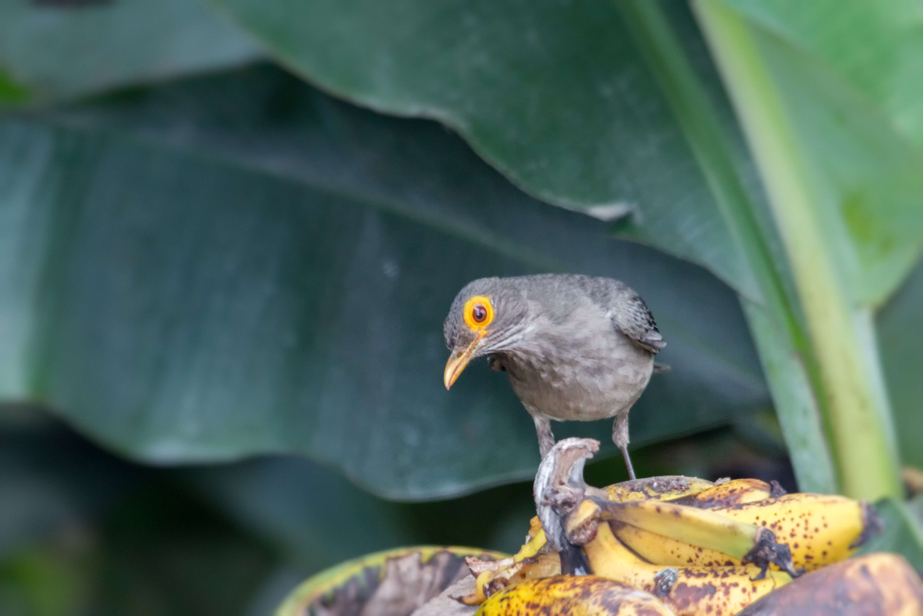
Question: Where along the depth axis is the spot at x=457, y=330, counting from the camera in metres?
Answer: 0.557 metres

Question: What's the depth of the spot at x=635, y=247 in this frame in metres?
Answer: 0.591 metres

Question: How far into the scene is the gray bird, counting from the camera in metres?
Answer: 0.630 metres

